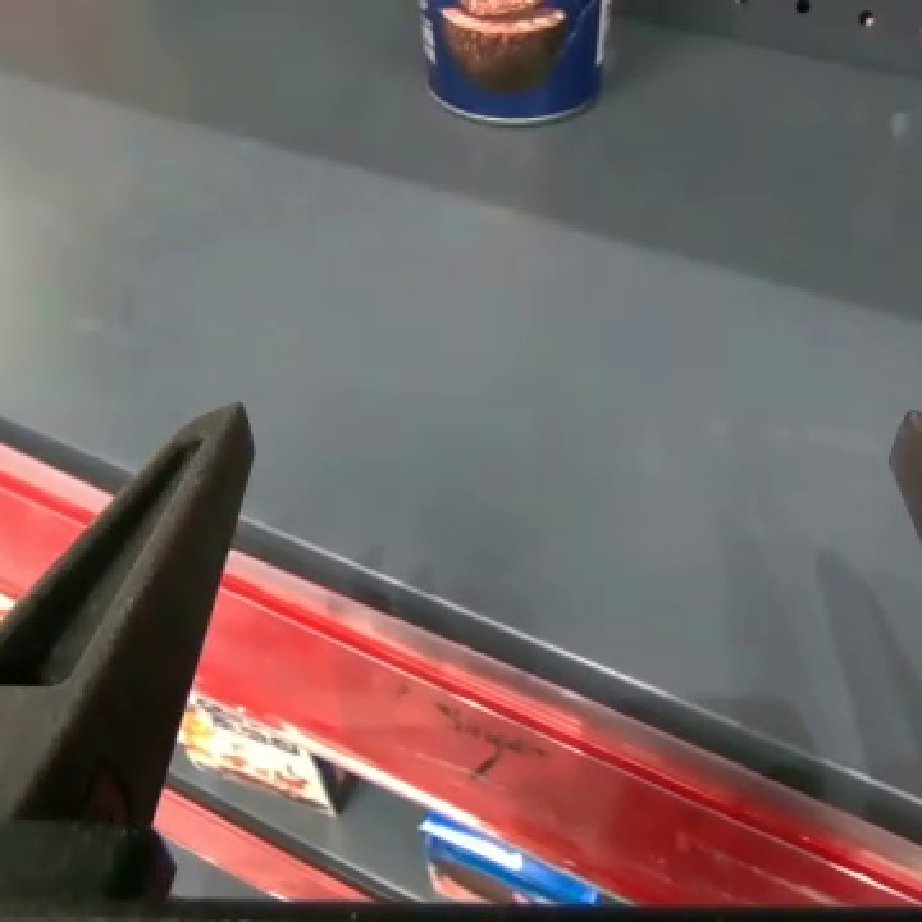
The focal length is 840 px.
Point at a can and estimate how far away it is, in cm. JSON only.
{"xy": [513, 49], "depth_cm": 28.0}
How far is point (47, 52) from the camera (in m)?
0.31
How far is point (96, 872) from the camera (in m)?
0.06
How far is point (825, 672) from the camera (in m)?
0.17
